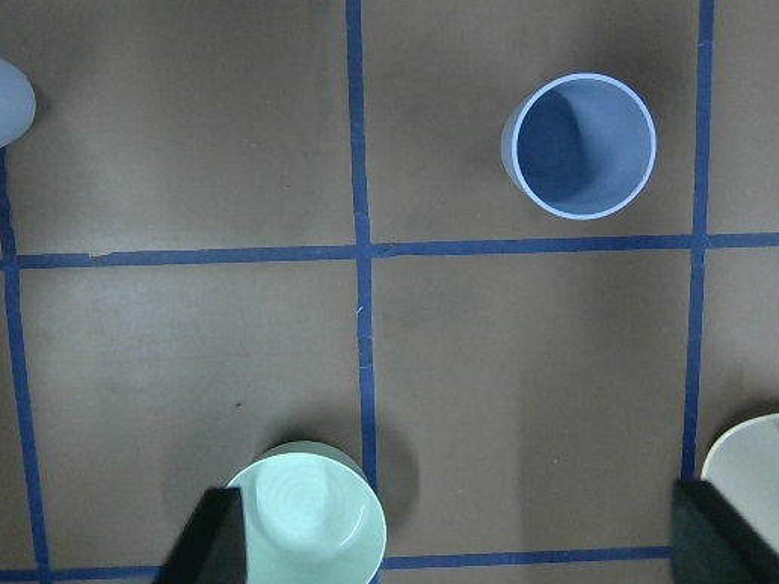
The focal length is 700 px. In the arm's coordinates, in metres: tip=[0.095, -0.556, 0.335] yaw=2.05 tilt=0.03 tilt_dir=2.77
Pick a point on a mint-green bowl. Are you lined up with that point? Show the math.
Mint-green bowl: pixel (313, 509)
Spot straight below the gripper: (408, 285)
Offset right in the image ≈ -0.074 m
Offset up in the image ≈ -0.166 m
Image right, in the arm's axes = (cos(yaw), sin(yaw)) = (cos(2.05), sin(2.05)) = (-0.461, 0.887)
Image up, in the arm's axes = (-sin(yaw), cos(yaw)) = (-0.887, -0.461)
Move = offset right × image right + offset up × image up = -0.074 × (-0.461, 0.887) + (-0.166) × (-0.887, -0.461) = (0.181, 0.011) m
New position = tip + move = (0.095, -0.556) + (0.181, 0.011) = (0.276, -0.545) m
Distance to move = √(0.181² + 0.011²) = 0.181 m
Lined up (within 0.02 m)? 0.181 ≥ 0.02, so no
